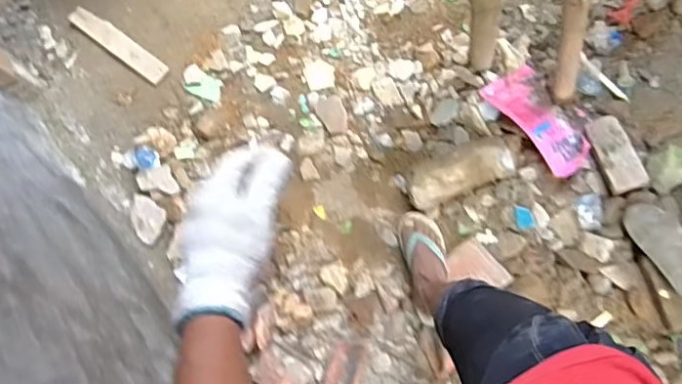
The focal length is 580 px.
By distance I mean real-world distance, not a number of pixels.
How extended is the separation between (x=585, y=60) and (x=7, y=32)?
5.698 ft

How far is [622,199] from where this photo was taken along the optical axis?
1.499m

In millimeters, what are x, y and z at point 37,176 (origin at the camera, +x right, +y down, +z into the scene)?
(-723, -42, 1455)

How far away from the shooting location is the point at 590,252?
148.8cm

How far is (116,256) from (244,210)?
111.4 centimetres

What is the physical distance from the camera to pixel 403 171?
154.9cm

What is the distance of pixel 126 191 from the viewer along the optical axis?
170.4 centimetres

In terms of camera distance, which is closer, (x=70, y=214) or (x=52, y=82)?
(x=70, y=214)

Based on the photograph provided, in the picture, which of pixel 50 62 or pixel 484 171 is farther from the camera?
pixel 50 62

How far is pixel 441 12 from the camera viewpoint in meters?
1.700

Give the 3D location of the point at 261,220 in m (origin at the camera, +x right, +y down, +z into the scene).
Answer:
(-0.067, 0.023, 0.512)

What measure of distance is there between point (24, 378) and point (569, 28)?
1314 millimetres

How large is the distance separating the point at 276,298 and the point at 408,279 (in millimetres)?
352

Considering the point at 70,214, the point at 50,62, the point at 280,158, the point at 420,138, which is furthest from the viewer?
the point at 50,62

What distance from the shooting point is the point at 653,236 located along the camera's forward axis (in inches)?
56.16

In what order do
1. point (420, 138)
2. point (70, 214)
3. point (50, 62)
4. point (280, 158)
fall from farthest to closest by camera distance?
point (50, 62) > point (420, 138) > point (70, 214) > point (280, 158)

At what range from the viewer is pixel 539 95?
1.610 m

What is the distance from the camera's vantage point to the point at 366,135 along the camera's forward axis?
162.2 centimetres

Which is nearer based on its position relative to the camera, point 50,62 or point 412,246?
point 412,246

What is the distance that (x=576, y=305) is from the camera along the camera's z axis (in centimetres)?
148.9

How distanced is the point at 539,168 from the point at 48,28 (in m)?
1.529

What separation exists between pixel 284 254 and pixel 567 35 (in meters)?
0.936

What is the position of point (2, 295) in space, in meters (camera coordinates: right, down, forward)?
(-0.549, 0.165, 1.013)
